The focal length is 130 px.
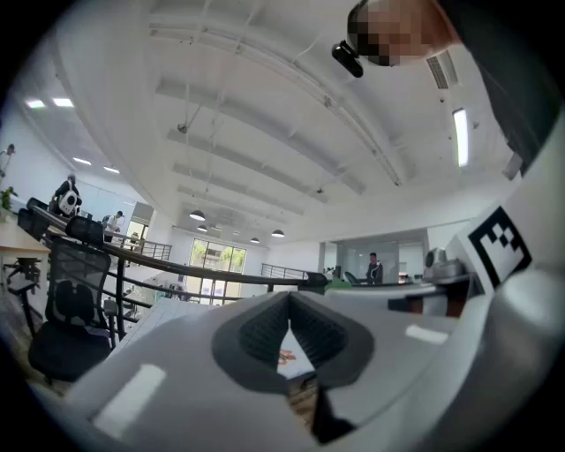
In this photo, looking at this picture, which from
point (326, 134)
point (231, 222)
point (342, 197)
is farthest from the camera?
point (231, 222)

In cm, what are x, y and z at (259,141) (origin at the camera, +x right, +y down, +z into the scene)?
(-58.8, -198.0, 279.9)

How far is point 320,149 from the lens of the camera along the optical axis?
275.6 cm

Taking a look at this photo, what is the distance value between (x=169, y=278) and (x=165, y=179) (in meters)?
4.574

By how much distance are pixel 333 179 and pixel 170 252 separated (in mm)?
7680

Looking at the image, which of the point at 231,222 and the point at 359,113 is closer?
the point at 359,113

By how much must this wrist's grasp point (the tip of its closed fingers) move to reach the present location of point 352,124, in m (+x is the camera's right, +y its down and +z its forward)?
(1.140, -1.766, 1.682)

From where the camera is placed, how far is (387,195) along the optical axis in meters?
3.591

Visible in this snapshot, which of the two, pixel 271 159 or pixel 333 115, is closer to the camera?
pixel 333 115

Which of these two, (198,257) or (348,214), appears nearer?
(348,214)

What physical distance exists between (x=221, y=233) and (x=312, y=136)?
5.849 meters

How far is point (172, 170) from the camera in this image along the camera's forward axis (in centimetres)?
352.4

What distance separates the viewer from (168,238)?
5.291m

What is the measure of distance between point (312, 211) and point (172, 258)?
7.170 metres

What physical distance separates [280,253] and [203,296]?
5.633 m

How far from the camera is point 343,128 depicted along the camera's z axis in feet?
6.843

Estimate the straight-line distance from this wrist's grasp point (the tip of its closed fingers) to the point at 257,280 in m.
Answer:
1.250

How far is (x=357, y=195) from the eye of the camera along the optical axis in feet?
13.679

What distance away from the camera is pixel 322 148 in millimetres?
2708

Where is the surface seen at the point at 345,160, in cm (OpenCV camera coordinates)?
(148.4, -160.5, 290.0)

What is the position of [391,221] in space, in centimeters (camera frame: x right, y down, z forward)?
(321.9, -13.5, 339.2)

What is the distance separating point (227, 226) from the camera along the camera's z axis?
21.318 feet

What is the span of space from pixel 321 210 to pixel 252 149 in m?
3.601

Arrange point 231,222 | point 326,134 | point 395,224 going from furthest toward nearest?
point 231,222
point 395,224
point 326,134

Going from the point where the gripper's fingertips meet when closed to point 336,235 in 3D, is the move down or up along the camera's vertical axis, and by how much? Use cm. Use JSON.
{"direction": "down", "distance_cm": 30.1}

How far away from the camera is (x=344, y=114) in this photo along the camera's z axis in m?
1.600

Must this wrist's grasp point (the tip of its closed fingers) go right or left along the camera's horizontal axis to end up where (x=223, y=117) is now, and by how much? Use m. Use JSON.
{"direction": "left", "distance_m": 1.271}
